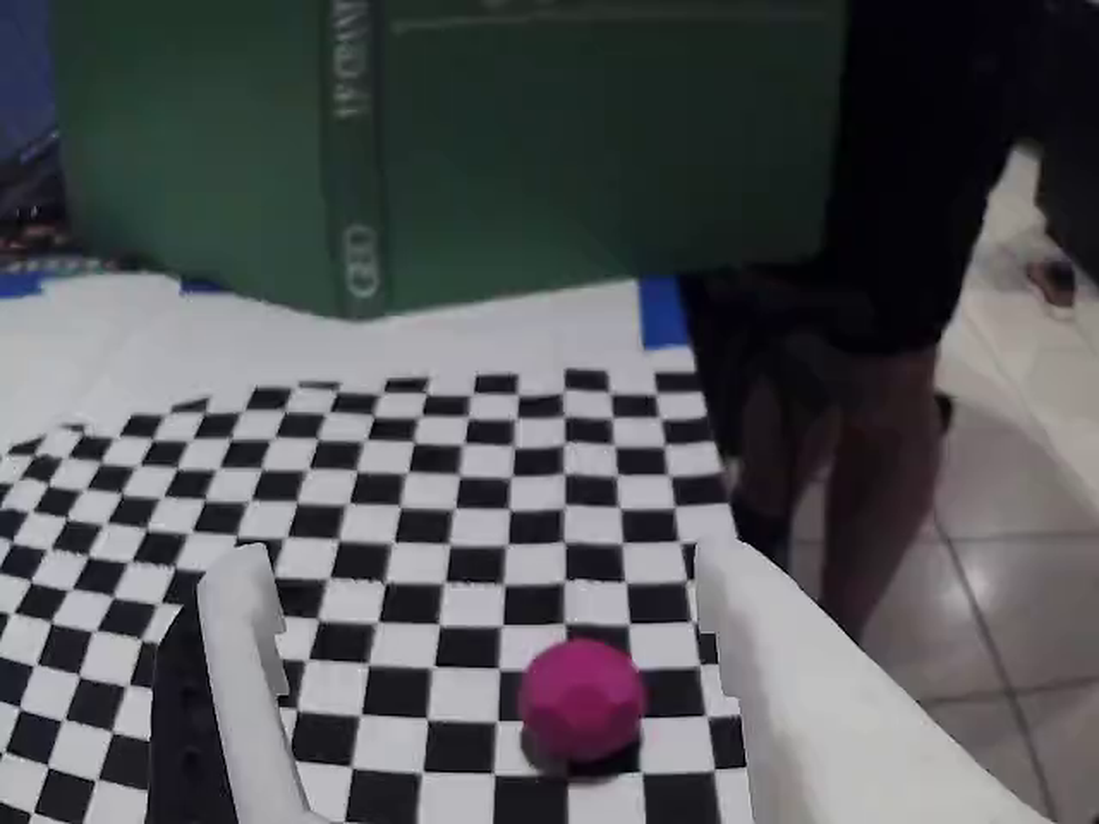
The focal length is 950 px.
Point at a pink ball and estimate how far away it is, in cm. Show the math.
Pixel: (581, 694)
Edges: (519, 701), (644, 701)
Apparent size = 644 - 519 = 125 px
True size ≈ 3.2 cm
Distance from the camera = focal length * true size / apparent size = 950 * 3.2 / 125 = 24.3 cm
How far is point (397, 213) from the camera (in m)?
0.436
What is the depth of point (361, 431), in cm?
37.5
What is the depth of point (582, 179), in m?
0.467
